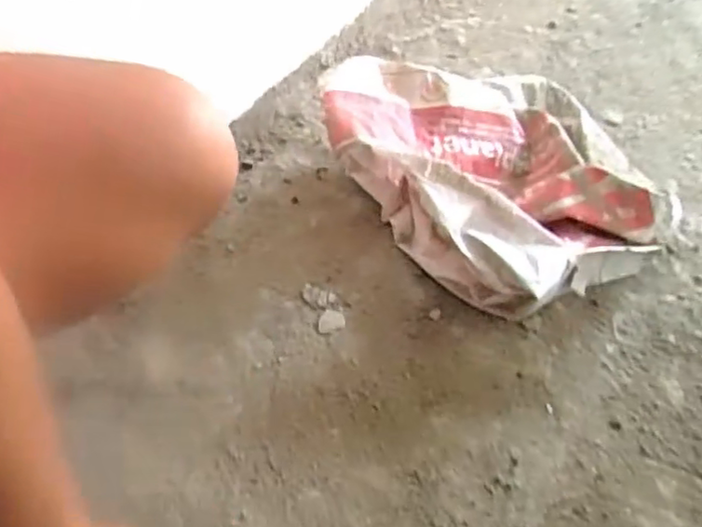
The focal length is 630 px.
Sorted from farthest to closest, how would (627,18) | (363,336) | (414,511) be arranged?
(627,18), (363,336), (414,511)

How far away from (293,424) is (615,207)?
0.462m

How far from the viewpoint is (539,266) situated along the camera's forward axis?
26.04 inches

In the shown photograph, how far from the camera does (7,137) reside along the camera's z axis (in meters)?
0.380

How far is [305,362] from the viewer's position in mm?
711

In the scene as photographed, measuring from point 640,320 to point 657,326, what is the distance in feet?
0.068

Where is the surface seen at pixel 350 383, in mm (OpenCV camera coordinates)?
(-1, 132, 691)

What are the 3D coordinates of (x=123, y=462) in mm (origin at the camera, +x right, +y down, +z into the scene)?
(-225, 196, 617)

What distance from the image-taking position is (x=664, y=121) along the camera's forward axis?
0.999 metres

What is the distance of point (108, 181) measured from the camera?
0.398 metres

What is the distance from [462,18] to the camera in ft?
3.911

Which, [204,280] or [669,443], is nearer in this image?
[669,443]

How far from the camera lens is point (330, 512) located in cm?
59.2

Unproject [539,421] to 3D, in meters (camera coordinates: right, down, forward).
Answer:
(0.197, 0.165, 0.653)

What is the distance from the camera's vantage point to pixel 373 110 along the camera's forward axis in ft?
2.618

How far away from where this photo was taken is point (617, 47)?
1150mm

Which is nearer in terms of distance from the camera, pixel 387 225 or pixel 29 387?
pixel 29 387

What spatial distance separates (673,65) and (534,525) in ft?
2.873

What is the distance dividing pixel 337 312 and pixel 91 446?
0.299 meters

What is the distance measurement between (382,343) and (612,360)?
26.0cm

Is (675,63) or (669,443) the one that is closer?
(669,443)

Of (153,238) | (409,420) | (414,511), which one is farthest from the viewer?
(409,420)

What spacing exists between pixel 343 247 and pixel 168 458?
13.30 inches
